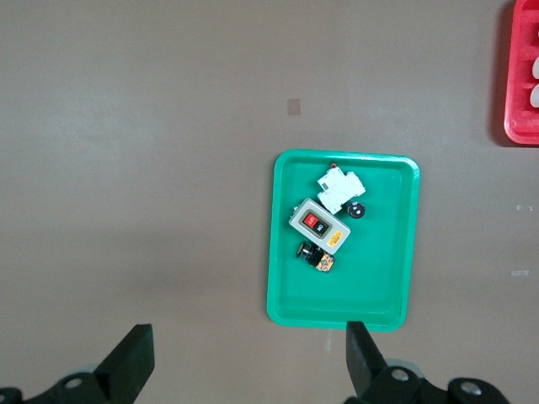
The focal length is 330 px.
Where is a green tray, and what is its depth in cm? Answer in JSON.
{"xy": [365, 288], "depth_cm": 63.3}
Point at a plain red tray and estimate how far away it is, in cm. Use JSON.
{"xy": [520, 122], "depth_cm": 59.2}
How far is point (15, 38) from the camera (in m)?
0.60
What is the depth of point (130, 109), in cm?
61.1
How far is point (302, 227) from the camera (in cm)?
57.2
